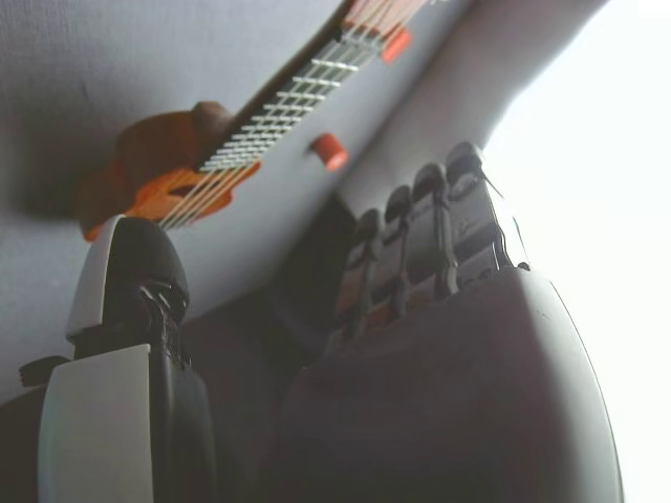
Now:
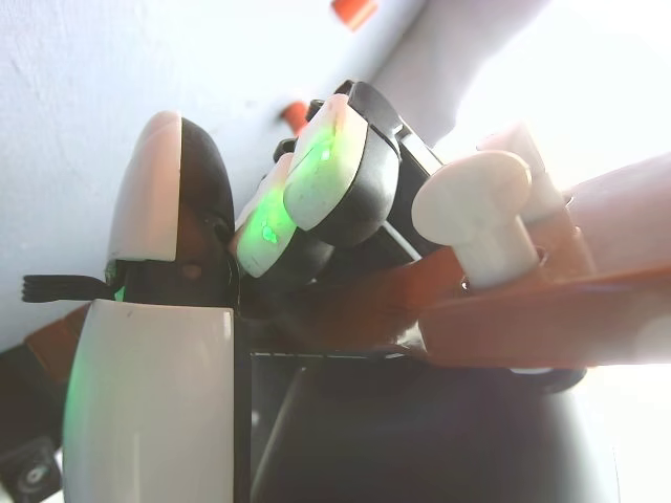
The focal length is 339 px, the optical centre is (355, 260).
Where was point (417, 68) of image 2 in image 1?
[439, 100]
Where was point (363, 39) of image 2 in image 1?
[390, 74]
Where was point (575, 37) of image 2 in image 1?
[591, 63]
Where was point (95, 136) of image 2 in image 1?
hidden
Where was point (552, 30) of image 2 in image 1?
[569, 59]
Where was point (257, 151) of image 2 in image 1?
[285, 183]
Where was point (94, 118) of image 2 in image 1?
hidden
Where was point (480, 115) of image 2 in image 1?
[503, 140]
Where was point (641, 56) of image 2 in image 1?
[655, 77]
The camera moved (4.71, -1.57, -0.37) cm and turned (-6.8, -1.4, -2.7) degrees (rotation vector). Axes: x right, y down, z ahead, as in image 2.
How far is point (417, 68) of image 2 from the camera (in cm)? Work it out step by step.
In image 1: (439, 100)
Lens distortion: small
Corrected for the turn = (439, 100) rotated by (6.8, 1.4, 2.7) degrees = (463, 51)
Shift in x = 463 - 417 = 46 px
Pixels from centre = 463 - 355 = 108 px
Depth = (focal length × move right - pixels from centre × move ahead) / shift = (339 × 4.71 - 108 × (-0.37)) / 46 = (1596.69 - (-39.96)) / 46 = 1636.65 / 46 = 35.6 cm
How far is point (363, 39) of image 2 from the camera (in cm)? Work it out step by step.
In image 1: (390, 74)
Lens distortion: small
Corrected for the turn = (390, 74) rotated by (6.8, 1.4, 2.7) degrees = (412, 19)
Shift in x = 412 - 363 = 49 px
Pixels from centre = 412 - 355 = 57 px
Depth = (focal length × move right - pixels from centre × move ahead) / shift = (339 × 4.71 - 57 × (-0.37)) / 49 = (1596.69 - (-21.09)) / 49 = 1617.78 / 49 = 33.0 cm
